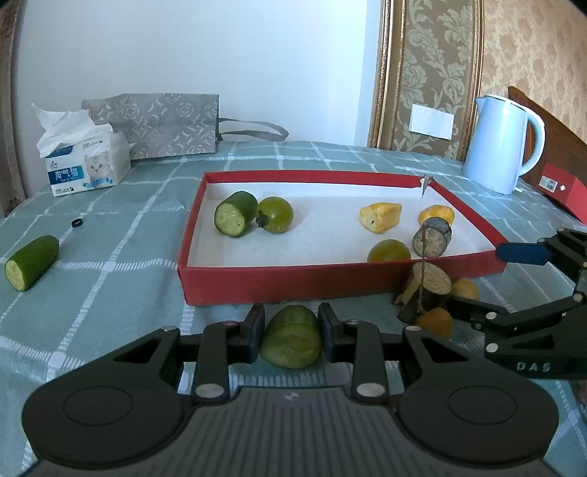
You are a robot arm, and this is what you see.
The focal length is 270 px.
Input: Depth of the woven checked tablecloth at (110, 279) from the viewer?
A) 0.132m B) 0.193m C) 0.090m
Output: B) 0.193m
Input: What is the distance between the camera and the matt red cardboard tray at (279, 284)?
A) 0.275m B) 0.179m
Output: B) 0.179m
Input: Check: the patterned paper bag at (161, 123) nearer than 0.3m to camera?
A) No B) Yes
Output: A) No
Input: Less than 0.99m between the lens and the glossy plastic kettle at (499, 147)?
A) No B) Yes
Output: B) Yes
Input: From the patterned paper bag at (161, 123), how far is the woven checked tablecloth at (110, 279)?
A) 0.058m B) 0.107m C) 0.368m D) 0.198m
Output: C) 0.368m
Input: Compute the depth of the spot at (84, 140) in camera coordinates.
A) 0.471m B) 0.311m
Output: B) 0.311m
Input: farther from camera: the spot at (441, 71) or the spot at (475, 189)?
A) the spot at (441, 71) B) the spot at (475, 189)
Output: A) the spot at (441, 71)
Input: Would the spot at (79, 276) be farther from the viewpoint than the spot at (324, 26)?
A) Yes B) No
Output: B) No
